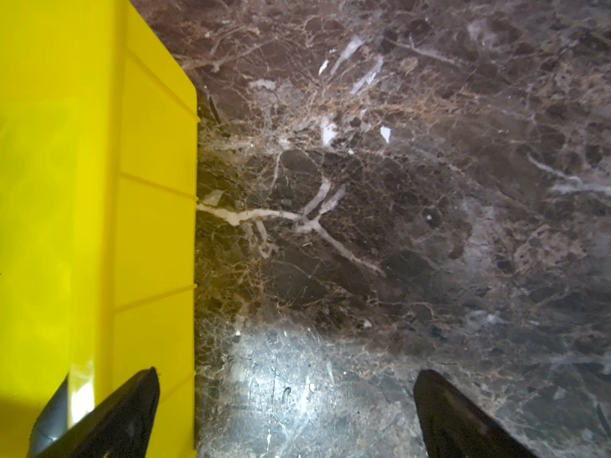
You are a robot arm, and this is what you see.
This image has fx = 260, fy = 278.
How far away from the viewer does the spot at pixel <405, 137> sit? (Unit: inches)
It's roughly 5.5 in from the lens.
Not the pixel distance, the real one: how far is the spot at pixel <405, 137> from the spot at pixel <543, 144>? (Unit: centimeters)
About 6.3 cm apart.
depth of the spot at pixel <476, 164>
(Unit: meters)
I'd estimate 0.137 m.
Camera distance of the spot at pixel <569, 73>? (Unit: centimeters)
That's 13.6 cm.
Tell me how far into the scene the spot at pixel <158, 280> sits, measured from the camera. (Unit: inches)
4.2 in or so.
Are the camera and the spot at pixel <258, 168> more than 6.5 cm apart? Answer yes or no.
Yes.
